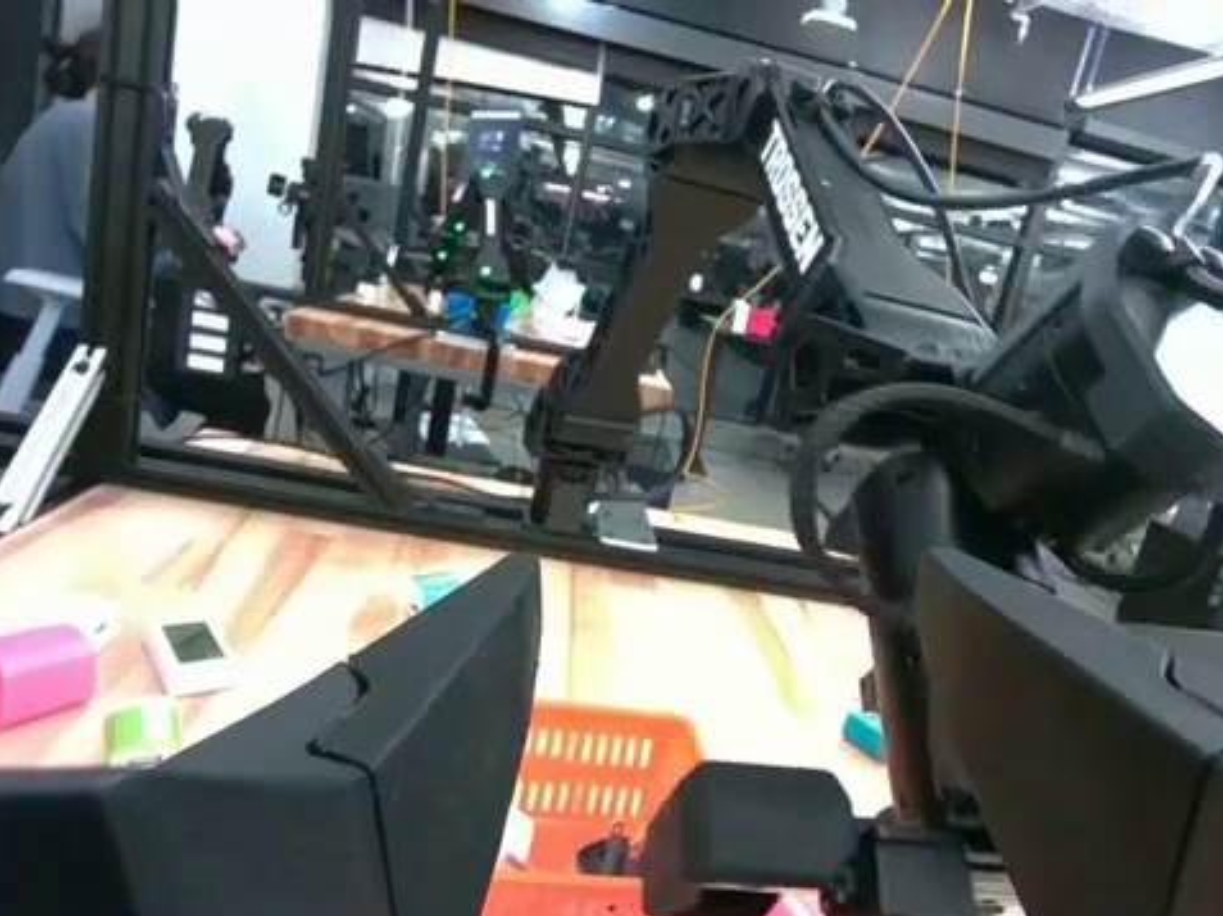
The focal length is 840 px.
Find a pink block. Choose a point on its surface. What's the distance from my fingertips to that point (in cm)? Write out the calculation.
Where the fingertips would meet: pixel (751, 595), depth ≈ 10.9 cm
Pink block: pixel (34, 668), depth ≈ 37.4 cm
Ahead = object depth - fingertip depth = 37.4 - 10.9 = 26.5 cm
Right of the fingertips ≈ -29.7 cm
Down from the fingertips ≈ 7.9 cm
Distance = sqrt(ahead^2 + right^2 + down^2) = sqrt(26.5^2 + (-29.7)^2 + 7.9^2) = 40.6 cm
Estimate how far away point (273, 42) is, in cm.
311.9
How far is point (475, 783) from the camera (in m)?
0.080
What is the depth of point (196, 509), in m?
0.639
